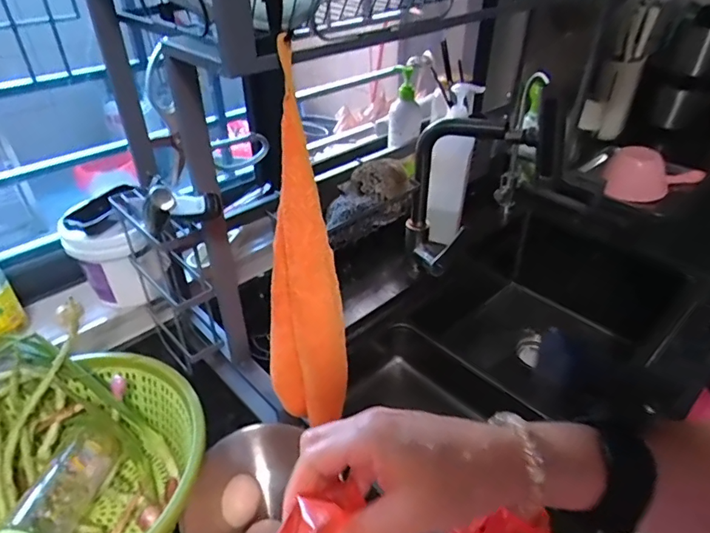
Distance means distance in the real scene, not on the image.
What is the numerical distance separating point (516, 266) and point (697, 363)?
47.2cm

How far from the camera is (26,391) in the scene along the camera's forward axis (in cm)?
58.0

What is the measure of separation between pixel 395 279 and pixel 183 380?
20.25 inches

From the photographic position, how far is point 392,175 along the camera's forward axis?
2.567 ft

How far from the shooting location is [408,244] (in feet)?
3.046

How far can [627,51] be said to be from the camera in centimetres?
124.6

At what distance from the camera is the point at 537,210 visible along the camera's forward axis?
1.108 meters

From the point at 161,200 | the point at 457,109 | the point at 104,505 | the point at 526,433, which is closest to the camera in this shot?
the point at 526,433

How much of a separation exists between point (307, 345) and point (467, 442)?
0.820ft

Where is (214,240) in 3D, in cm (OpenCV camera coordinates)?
(-14.5, -2.7, 50.3)

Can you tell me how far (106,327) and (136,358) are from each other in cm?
9.5

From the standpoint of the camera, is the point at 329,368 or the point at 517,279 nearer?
the point at 329,368

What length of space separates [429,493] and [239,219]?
53.9 cm

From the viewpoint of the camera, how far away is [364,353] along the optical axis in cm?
97.6

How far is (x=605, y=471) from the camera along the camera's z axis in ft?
0.859

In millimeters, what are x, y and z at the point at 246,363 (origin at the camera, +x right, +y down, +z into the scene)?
(-138, 124, 618)

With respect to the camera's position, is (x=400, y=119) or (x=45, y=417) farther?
(x=400, y=119)

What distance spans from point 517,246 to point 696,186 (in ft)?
1.570

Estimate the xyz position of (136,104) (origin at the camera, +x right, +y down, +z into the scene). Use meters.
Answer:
(-0.243, -0.180, 0.541)

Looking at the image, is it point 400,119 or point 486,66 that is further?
point 486,66

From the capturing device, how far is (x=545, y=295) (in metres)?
1.157

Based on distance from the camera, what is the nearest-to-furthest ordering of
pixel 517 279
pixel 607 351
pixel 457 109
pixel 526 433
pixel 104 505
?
pixel 526 433 → pixel 104 505 → pixel 457 109 → pixel 607 351 → pixel 517 279

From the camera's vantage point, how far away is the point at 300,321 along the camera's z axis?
1.552 ft
